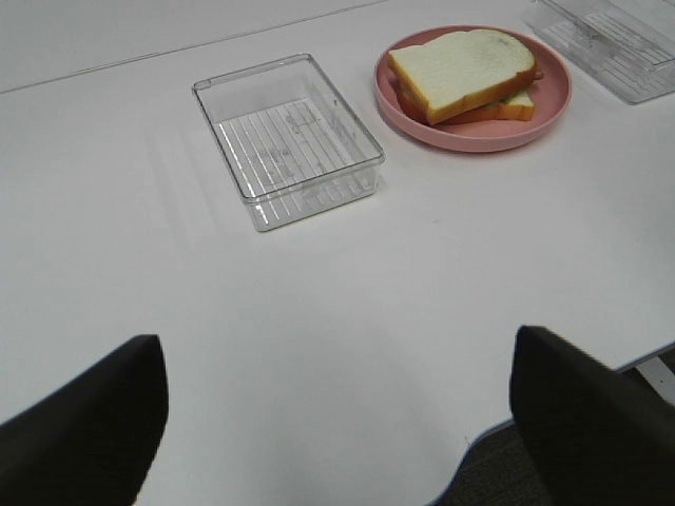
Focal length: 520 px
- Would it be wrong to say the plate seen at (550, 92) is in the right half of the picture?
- No.
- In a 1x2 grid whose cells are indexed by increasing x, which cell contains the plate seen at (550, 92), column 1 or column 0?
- Column 1.
